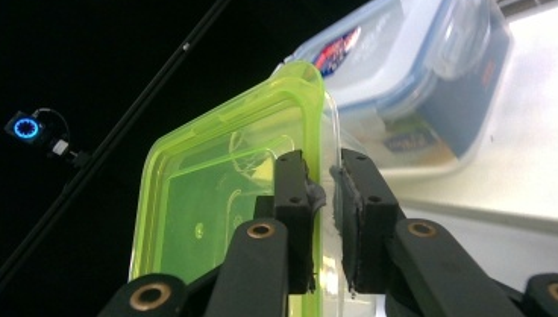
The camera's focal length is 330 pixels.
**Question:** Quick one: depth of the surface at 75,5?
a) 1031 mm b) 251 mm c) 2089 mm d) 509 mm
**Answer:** a

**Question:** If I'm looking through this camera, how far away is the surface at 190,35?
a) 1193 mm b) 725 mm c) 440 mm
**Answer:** a

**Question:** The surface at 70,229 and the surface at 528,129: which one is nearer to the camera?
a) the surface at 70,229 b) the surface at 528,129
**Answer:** b

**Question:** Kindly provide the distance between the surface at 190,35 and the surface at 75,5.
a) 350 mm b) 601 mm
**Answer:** a

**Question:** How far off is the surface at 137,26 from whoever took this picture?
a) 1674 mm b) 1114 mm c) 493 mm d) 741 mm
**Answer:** b

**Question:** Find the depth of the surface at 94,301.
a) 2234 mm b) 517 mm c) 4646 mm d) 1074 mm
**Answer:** d

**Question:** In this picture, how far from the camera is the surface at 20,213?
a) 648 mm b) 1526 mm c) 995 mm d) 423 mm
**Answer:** c

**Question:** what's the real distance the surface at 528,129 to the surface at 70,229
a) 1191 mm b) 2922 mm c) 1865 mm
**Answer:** a

